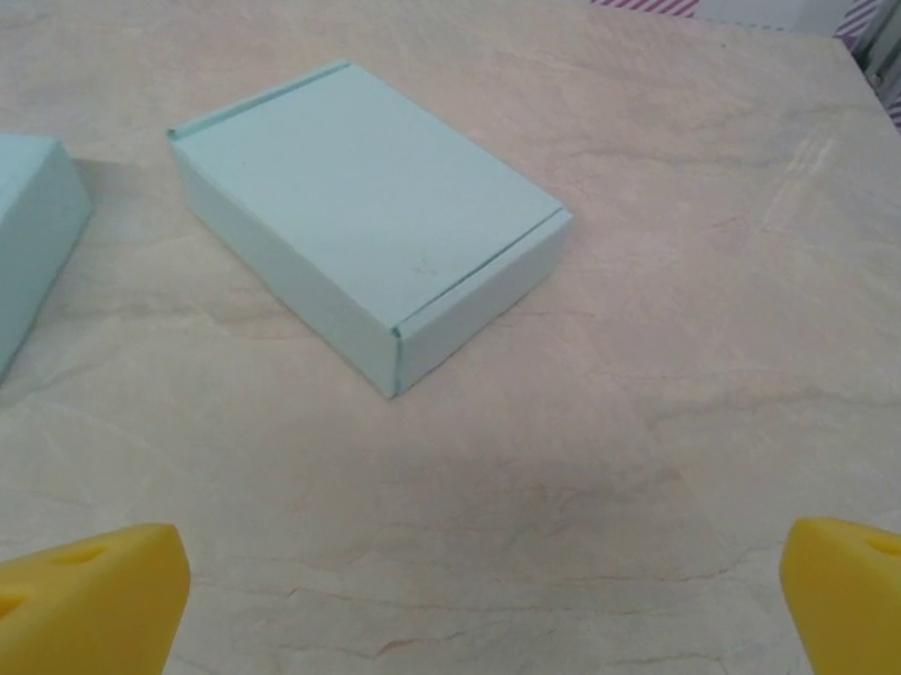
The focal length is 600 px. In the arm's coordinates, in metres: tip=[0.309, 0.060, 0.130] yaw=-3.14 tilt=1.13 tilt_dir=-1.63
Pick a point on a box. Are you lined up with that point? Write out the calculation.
Box: at (378, 220)
Where the gripper would land, going straight down: (434, 672)
Error right in the image ≈ -0.032 m
Error up in the image ≈ 0.155 m
Image right, in the arm's axes = (cos(yaw), sin(yaw)) = (cos(-3.14), sin(-3.14)) = (-1.000, -0.002)
Image up, in the arm's axes = (-sin(yaw), cos(yaw)) = (0.002, -1.000)
Move = error right × image right + error up × image up = -0.032 × (-1.000, -0.002) + 0.155 × (0.002, -1.000) = (0.032, -0.155) m
Target = tip + move = (0.309, 0.060) + (0.032, -0.155) = (0.341, -0.095) m
Length of the move = √(0.032² + (-0.155)²) = 0.158 m
Lined up (within 0.02 m)? 0.158 ≥ 0.02, so no
